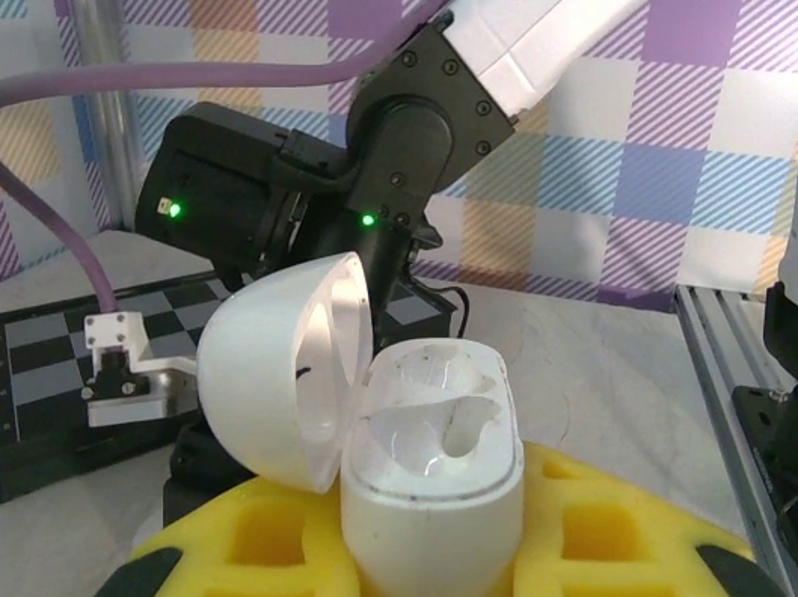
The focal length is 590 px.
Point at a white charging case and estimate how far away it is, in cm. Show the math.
Pixel: (433, 477)
Edge pixels: (241, 290), (517, 545)
Span in pixels = sqrt((517 - 241)^2 + (545 - 290)^2) = 376 px
Physical span: about 4.1 cm
Distance = focal length * physical span / span in pixels = 590 * 4.1 / 376 = 6.4 cm
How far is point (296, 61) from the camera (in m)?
0.708
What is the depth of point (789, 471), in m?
0.400
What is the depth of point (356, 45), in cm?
68.7
